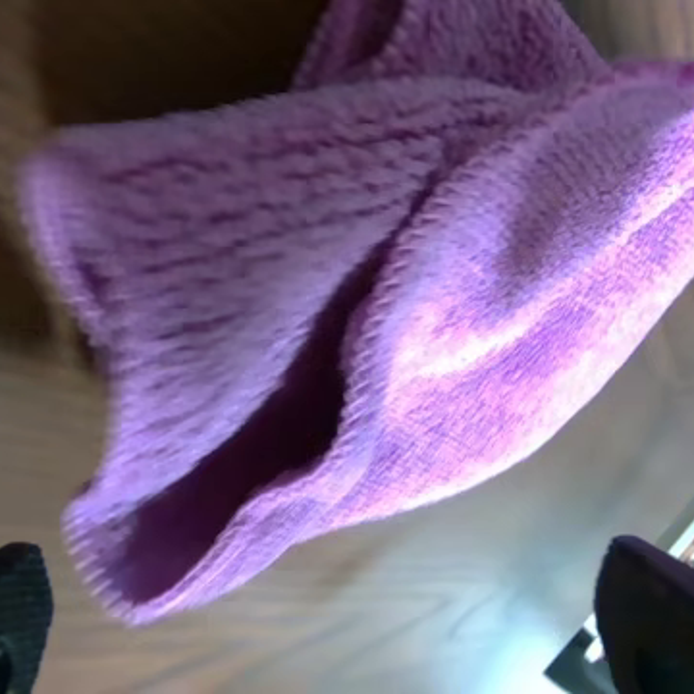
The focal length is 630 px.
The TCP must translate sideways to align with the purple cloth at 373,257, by 1 cm right.
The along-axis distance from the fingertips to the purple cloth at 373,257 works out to 2 cm.
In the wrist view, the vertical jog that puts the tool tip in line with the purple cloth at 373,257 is 4 cm up.
